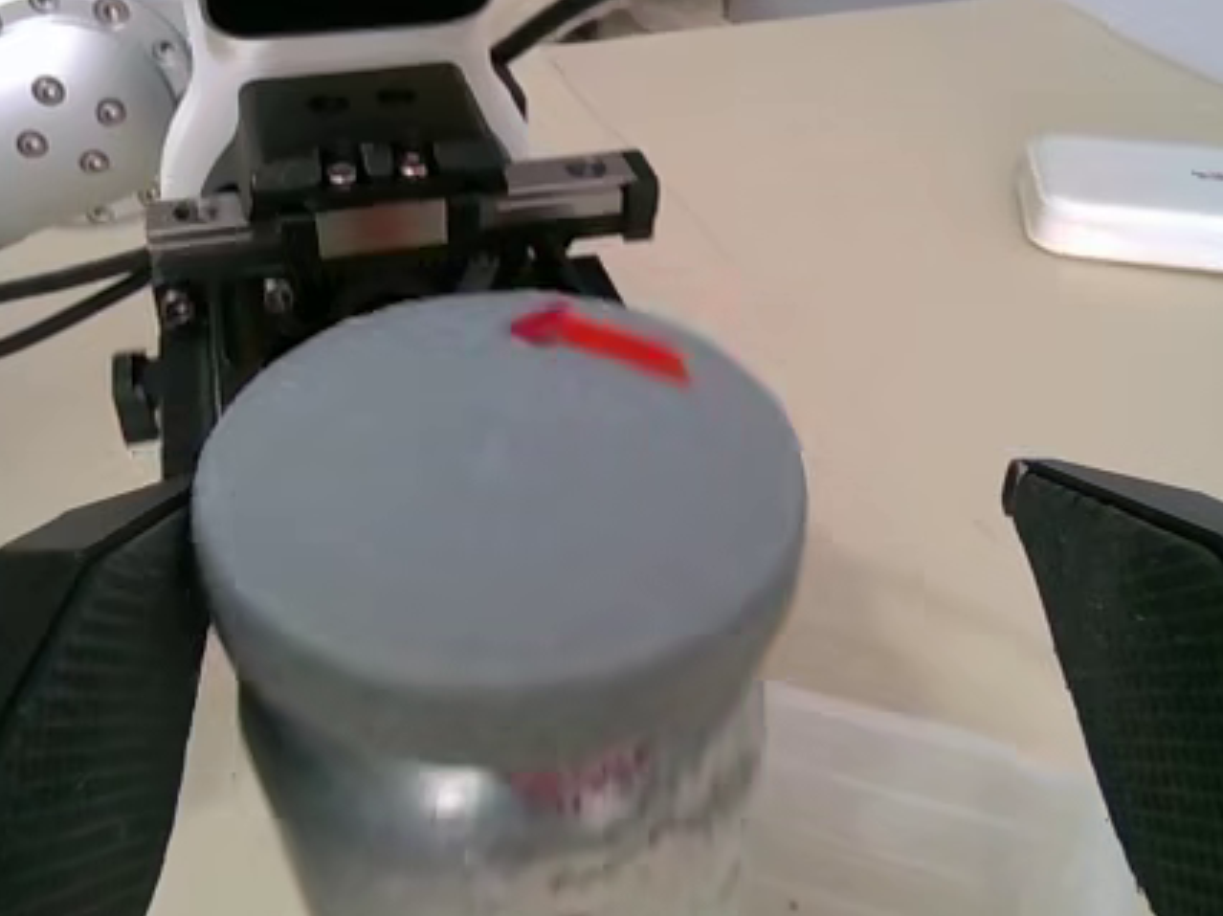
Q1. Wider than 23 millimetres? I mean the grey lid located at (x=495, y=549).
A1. yep

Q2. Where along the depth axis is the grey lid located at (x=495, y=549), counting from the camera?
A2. 83 millimetres

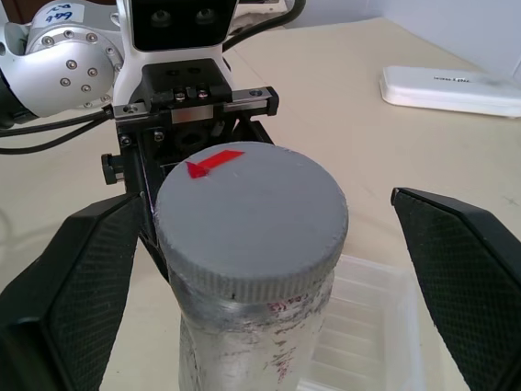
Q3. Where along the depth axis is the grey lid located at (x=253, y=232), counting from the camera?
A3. 82 millimetres

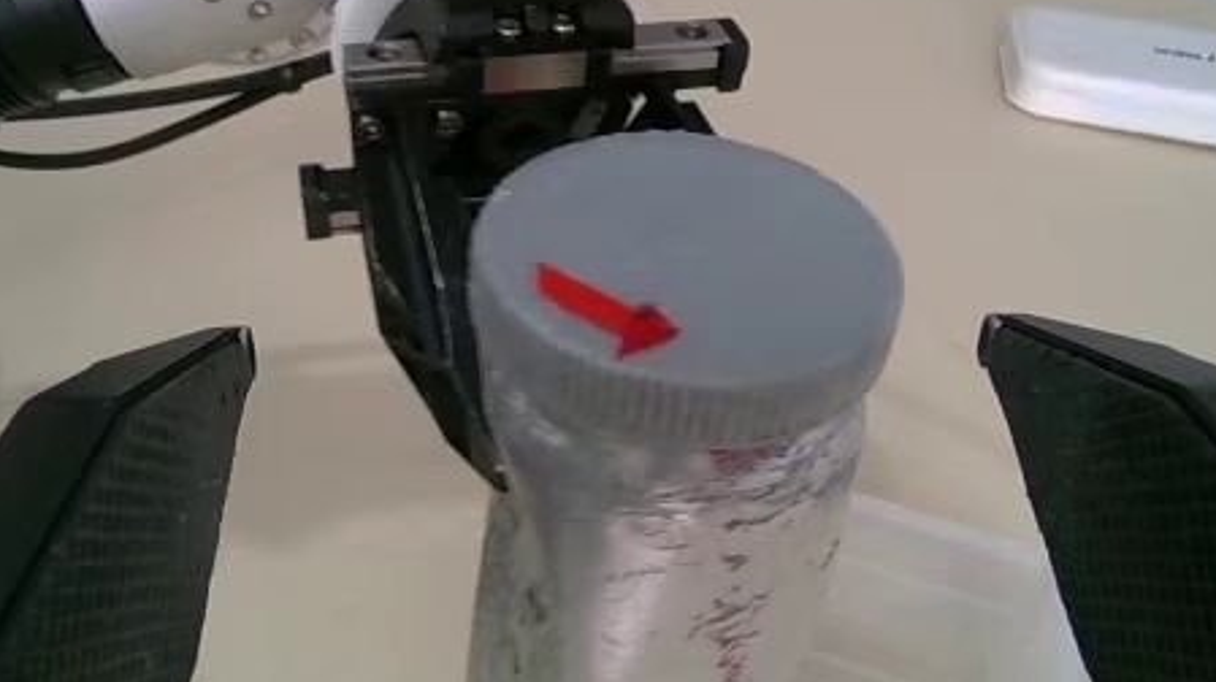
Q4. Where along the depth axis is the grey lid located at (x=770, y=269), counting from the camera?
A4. 119 millimetres

